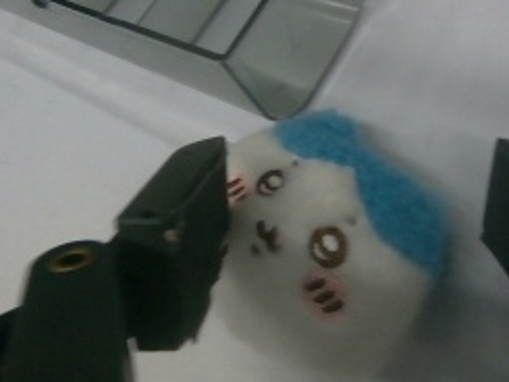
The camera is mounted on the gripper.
Quick check: width of the small white plush toy (inches)? Leave out the unit.
1.9
